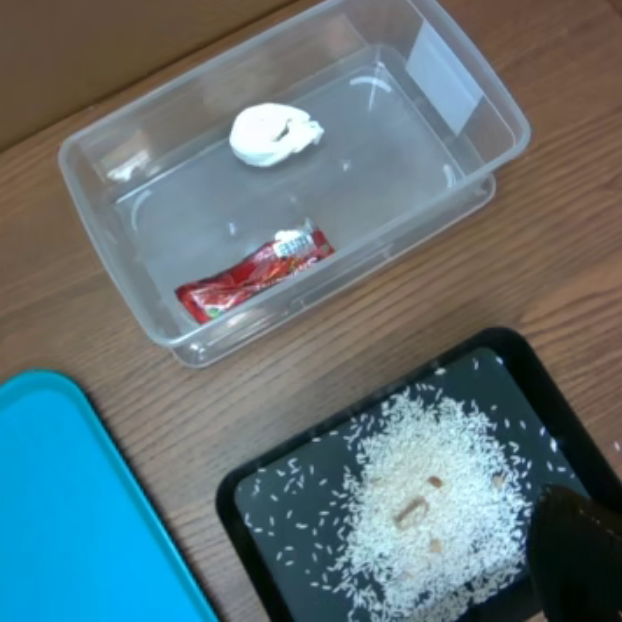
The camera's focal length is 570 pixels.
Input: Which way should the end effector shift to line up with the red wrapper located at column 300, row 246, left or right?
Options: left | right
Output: right
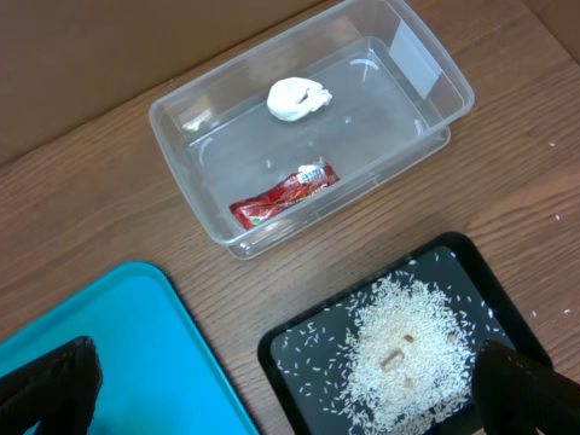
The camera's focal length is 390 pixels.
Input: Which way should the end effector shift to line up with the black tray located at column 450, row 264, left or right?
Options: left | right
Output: right
